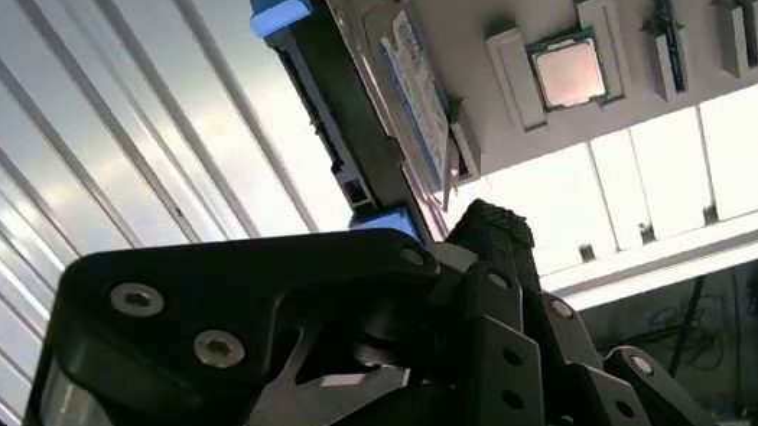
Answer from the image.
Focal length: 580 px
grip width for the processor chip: 32 millimeters
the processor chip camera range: 297 millimeters
